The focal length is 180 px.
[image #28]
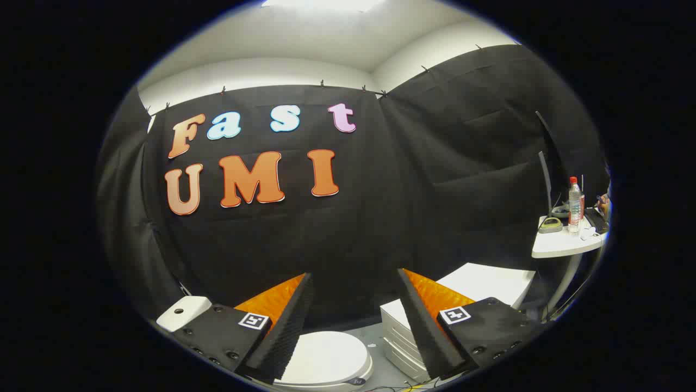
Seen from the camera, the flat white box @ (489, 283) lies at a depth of 46 centimetres.
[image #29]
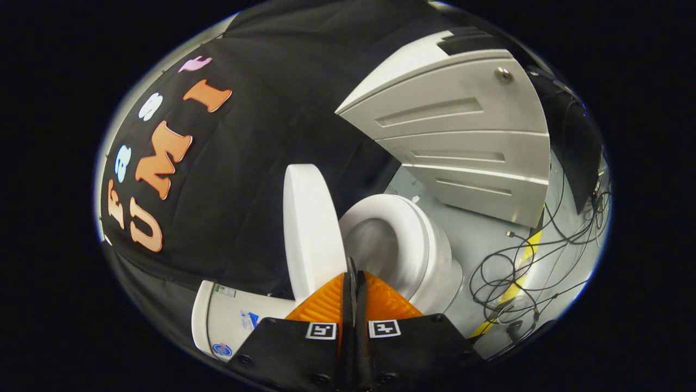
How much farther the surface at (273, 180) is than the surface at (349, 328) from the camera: 80 centimetres.
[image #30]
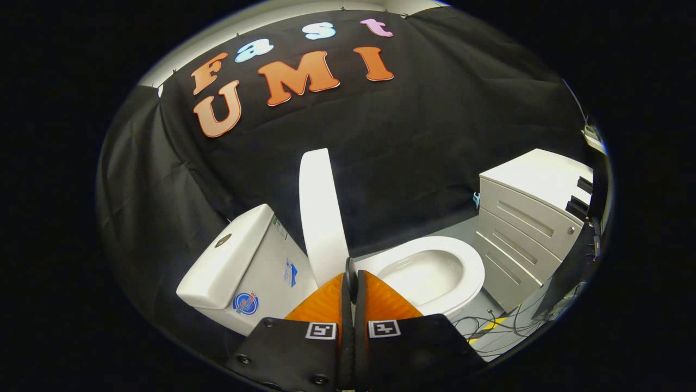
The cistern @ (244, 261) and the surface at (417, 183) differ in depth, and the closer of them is the cistern @ (244, 261).
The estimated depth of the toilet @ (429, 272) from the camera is 58 centimetres.
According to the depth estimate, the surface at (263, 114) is 73 centimetres from the camera.
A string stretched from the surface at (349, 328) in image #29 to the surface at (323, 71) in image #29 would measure 127 centimetres.
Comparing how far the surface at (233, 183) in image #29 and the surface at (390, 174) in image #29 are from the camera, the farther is the surface at (390, 174) in image #29.
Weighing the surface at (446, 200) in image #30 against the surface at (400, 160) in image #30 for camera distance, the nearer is the surface at (400, 160) in image #30.
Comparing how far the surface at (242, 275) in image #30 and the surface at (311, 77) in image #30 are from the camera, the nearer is the surface at (242, 275) in image #30.
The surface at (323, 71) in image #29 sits 80 centimetres from the camera.
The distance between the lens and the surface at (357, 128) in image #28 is 132 centimetres.
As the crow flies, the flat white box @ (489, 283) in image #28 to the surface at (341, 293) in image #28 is 93 centimetres.
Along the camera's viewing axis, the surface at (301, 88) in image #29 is 80 centimetres out.
